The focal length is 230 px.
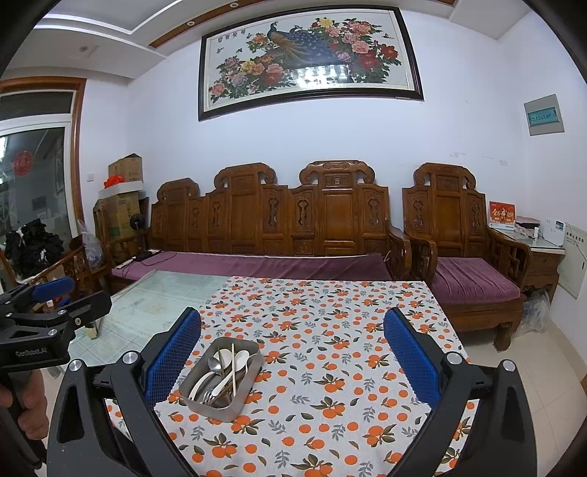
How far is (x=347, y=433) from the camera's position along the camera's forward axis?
0.961 ft

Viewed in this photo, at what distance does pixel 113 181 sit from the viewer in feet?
5.373

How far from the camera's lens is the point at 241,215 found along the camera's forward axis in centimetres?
167.6

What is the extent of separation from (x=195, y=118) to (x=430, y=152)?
1931 millimetres

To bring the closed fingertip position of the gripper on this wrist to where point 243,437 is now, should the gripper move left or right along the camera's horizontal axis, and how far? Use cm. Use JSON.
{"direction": "left", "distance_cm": 9.0}

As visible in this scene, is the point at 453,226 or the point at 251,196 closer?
the point at 453,226

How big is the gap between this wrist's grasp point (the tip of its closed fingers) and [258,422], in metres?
0.364

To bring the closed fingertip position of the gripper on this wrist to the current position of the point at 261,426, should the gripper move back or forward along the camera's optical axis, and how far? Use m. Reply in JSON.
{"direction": "forward", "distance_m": 0.193}

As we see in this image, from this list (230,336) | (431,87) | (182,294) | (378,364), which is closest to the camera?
(378,364)

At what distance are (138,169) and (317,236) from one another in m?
1.968

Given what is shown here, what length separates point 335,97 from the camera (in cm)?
134.3

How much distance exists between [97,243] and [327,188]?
204.5 cm

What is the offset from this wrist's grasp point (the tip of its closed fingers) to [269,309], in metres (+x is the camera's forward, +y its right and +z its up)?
(0.601, -0.078, -0.169)

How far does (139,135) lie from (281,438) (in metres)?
2.733

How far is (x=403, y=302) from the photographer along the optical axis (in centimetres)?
69.5

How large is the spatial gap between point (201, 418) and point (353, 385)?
1.063 feet

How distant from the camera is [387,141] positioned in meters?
1.348

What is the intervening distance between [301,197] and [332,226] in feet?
0.980

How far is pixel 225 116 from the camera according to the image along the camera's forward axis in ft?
5.162

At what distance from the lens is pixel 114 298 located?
2.617 feet

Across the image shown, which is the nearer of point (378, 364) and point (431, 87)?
point (378, 364)

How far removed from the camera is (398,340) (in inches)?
3.71

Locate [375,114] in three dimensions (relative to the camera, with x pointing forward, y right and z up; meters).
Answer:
(1.314, 0.586, 0.936)

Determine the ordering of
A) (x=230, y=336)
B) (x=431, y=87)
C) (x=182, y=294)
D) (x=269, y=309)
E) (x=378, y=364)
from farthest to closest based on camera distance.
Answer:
(x=431, y=87)
(x=182, y=294)
(x=269, y=309)
(x=230, y=336)
(x=378, y=364)

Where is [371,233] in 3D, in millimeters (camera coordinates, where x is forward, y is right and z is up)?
(1444, 526, 95)

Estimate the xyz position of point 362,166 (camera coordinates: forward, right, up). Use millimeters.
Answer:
(1413, 475, 554)

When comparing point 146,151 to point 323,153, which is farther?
point 146,151
